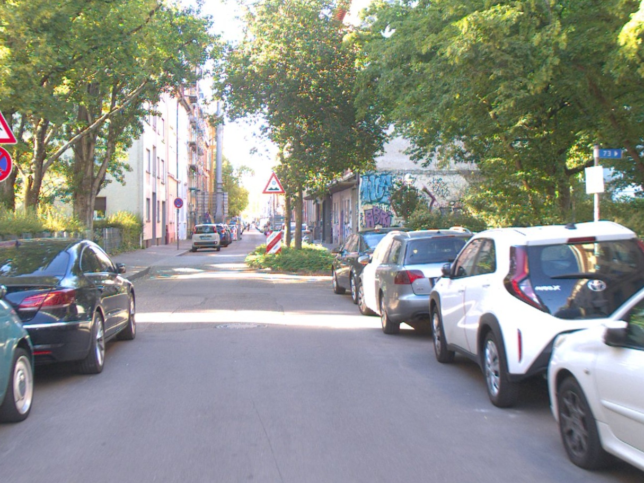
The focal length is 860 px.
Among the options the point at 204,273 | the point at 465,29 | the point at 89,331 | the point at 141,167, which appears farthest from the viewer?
the point at 141,167

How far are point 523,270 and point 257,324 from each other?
6.28 m

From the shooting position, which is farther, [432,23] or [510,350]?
[432,23]

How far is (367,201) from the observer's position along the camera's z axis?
4685 centimetres

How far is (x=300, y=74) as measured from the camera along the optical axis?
2780 cm

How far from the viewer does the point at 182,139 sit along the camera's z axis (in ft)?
243

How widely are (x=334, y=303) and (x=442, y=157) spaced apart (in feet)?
78.0

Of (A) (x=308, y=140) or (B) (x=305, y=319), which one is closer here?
(B) (x=305, y=319)

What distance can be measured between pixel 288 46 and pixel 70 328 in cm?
2073

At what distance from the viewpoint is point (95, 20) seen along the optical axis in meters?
20.6

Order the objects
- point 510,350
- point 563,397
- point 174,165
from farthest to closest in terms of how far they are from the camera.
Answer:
point 174,165 → point 510,350 → point 563,397

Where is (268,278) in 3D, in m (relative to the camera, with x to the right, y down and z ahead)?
(-1.52, 1.01, 24.48)

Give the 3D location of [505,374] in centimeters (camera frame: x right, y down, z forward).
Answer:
(154, 106, 732)

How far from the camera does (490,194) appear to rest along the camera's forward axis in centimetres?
2505

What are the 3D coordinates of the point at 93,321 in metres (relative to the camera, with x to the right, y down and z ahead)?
(-2.32, 0.77, 8.60)

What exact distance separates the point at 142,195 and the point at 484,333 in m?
41.5

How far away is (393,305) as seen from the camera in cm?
1222

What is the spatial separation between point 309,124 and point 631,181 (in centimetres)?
1605

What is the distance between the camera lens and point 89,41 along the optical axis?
21.6 meters

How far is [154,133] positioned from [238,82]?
24544 millimetres

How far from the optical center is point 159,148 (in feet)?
185

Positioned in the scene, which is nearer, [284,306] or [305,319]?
[305,319]

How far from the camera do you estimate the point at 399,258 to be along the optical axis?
491 inches
